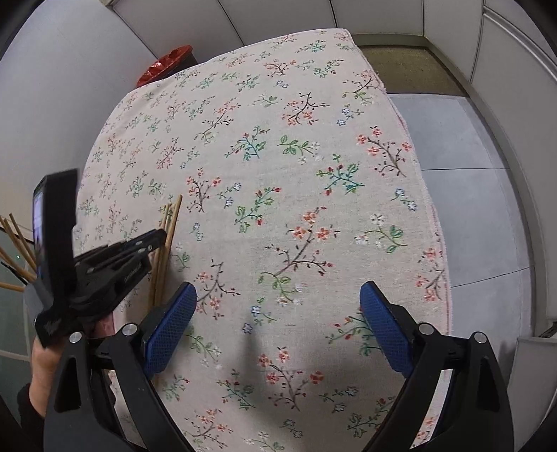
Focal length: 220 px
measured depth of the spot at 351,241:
16.1 centimeters.
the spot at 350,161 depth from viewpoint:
18.2 centimeters.
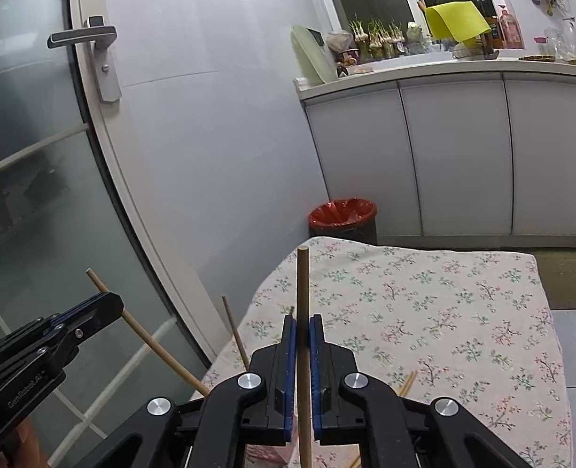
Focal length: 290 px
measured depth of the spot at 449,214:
101.8 centimeters.
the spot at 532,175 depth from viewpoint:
76.7 centimeters.
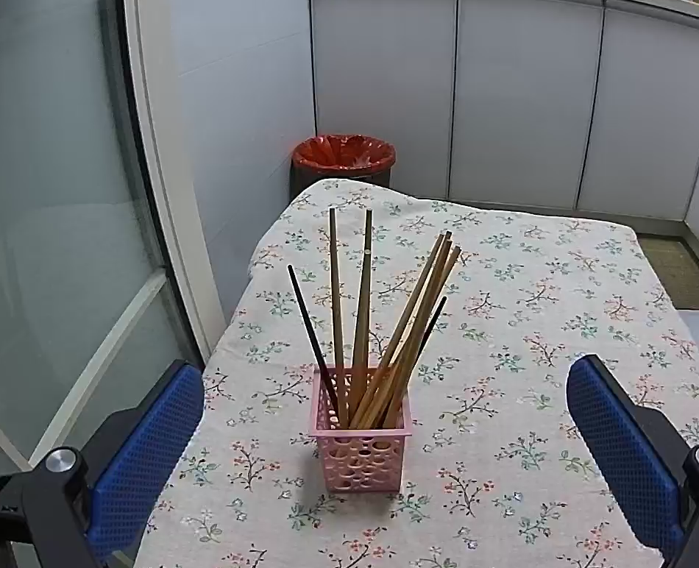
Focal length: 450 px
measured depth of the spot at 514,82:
105.1 centimeters.
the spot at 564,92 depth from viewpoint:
103.0 centimeters.
